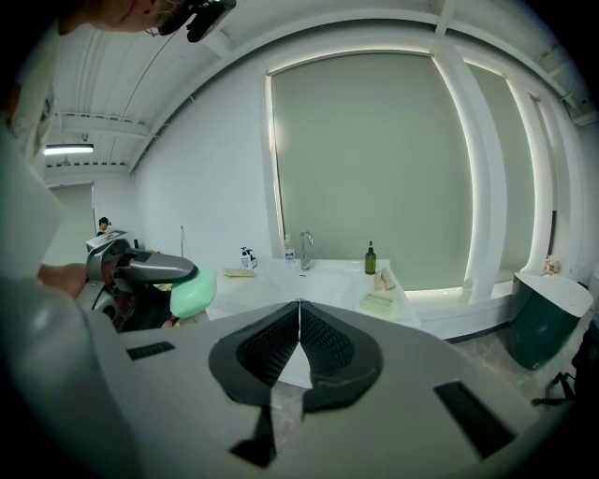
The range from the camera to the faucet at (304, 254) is 83cm.
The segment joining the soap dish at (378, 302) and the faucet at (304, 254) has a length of 47cm.
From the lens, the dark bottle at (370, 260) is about 71cm away.
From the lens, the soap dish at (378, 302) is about 47cm away.
